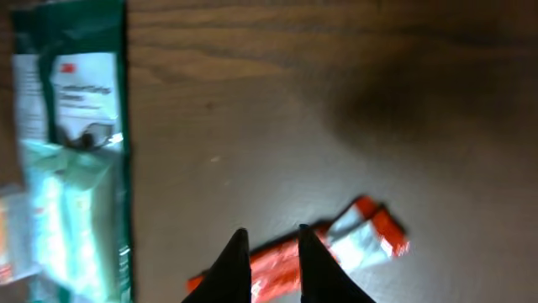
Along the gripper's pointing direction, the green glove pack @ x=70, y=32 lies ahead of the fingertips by 15.3 cm.
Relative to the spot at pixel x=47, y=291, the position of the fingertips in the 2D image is higher.
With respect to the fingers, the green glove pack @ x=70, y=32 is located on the left.
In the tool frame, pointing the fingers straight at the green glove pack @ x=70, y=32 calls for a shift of 15.1 cm left and 6.7 cm up.
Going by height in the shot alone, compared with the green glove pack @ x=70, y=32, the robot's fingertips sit lower.
